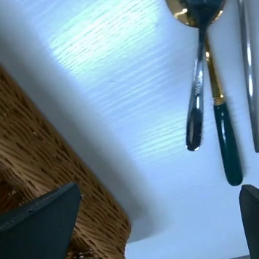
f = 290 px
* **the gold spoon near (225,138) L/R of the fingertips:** Right
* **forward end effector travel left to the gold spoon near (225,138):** 8 cm
